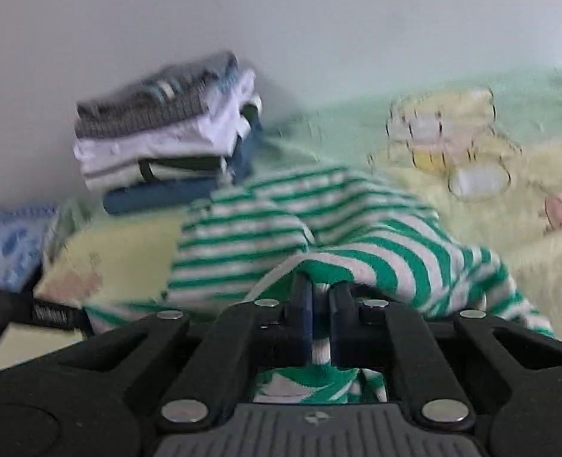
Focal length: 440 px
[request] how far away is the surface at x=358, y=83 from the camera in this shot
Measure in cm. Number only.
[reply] 63.8
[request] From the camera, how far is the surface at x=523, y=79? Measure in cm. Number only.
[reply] 53.3
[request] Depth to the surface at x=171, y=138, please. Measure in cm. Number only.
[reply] 55.6
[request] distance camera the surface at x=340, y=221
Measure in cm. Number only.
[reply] 41.5
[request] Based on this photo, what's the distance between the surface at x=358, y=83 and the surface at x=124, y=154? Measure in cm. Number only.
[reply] 35.8
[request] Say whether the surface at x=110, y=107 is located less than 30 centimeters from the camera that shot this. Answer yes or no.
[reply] no
